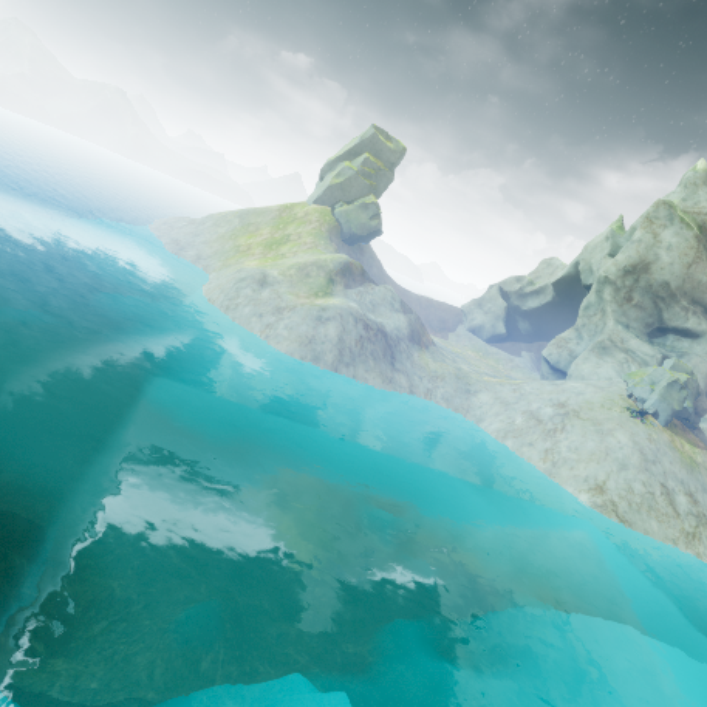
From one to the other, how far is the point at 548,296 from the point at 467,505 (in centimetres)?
4402

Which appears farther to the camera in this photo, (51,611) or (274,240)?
(274,240)

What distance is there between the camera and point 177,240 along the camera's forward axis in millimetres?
63389

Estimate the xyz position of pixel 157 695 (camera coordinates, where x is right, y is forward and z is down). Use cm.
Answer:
(-602, 1599, 1037)

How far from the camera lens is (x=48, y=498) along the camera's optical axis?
79.6 feet

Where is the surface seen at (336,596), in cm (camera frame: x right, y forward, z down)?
(-89, 2634, 1227)

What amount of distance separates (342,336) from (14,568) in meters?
27.1

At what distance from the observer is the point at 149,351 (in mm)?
38520

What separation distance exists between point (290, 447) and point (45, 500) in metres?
14.2

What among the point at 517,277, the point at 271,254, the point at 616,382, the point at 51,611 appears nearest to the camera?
the point at 51,611

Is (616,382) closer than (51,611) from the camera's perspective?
No

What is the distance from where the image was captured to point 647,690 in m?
20.1

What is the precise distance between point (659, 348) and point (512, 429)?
2063 cm

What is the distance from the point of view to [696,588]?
3346 centimetres

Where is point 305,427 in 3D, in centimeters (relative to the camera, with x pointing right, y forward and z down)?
(-333, 3462, 497)

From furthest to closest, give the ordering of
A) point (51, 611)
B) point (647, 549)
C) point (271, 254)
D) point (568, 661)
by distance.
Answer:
point (271, 254)
point (647, 549)
point (568, 661)
point (51, 611)

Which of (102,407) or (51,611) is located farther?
(102,407)

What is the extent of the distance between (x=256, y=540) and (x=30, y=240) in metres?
46.8

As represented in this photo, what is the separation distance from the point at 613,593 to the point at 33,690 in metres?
30.0

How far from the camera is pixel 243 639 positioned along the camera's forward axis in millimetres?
19472

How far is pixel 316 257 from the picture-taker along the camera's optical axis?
51170 mm

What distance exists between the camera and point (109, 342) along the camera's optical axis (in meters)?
38.2

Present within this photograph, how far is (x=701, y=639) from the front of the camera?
29581 mm
